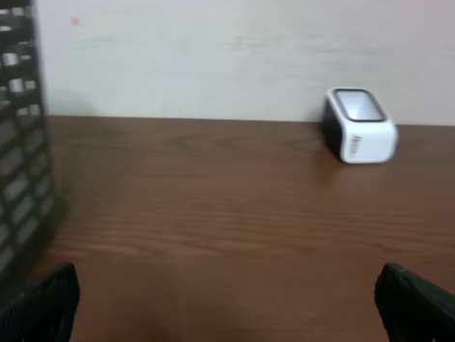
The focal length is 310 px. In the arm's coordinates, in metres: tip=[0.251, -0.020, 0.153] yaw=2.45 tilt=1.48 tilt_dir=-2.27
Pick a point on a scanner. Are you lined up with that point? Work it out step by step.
Scanner: at (359, 125)
Going straight down, the gripper lands: below the picture
Gap right in the picture ~ 0.202 m
Gap up in the picture ~ 0.360 m
Picture right, in the arm's axes = (cos(yaw), sin(yaw)) = (cos(2.45), sin(2.45)) = (-0.770, 0.638)
Picture up, in the arm's axes = (-sin(yaw), cos(yaw)) = (-0.638, -0.770)
Move = gap right * picture right + gap up * picture up = 0.202 * (-0.770, 0.638) + 0.360 * (-0.638, -0.770) = (-0.385, -0.148) m
Target = tip + move = (0.251, -0.020) + (-0.385, -0.148) = (-0.134, -0.168) m
Distance to move = sqrt((-0.385)**2 + (-0.148)**2) = 0.412 m
Lined up (within 0.02 m)? 0.412 >= 0.02, so no
